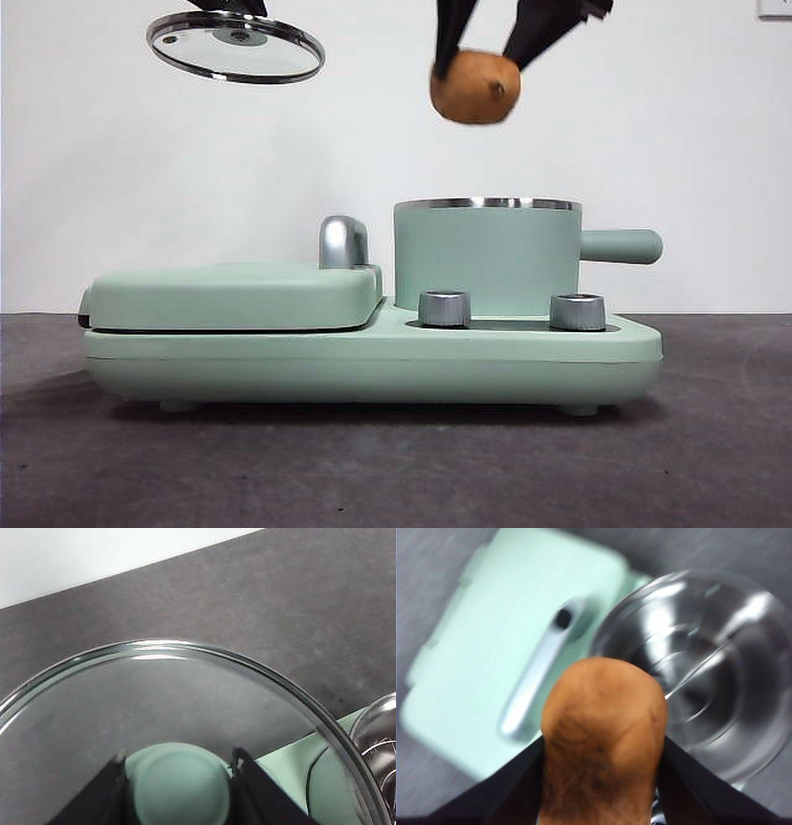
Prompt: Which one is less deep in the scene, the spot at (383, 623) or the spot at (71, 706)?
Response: spot at (71, 706)

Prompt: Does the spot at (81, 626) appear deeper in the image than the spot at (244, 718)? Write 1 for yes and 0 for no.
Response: 1

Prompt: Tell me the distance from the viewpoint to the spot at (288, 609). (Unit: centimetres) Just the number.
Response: 57.3

